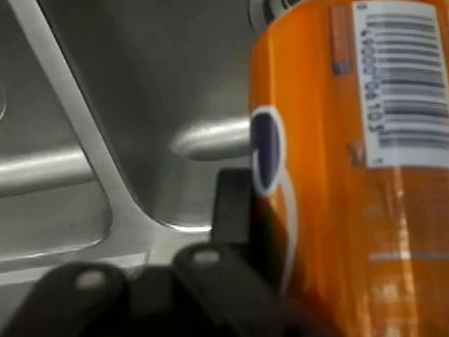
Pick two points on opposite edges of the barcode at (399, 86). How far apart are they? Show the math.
Actual size ≈ 1.8 cm
Opposite edges: (359, 91), (447, 81)
Size in pixels = sqrt((447 - 359)^2 + (91 - 81)^2) = 89 px
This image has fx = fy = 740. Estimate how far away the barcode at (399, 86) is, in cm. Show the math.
Distance from the camera = focal length * actual size / size in pixels = 740 * 1.8 / 89 = 15.0 cm
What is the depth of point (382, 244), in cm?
13.0
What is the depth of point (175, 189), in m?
0.717
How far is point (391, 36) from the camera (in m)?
0.150
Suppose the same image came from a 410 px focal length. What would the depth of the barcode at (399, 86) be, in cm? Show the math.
Distance from the camera = focal length * actual size / size in pixels = 410 * 1.8 / 89 = 8.3 cm
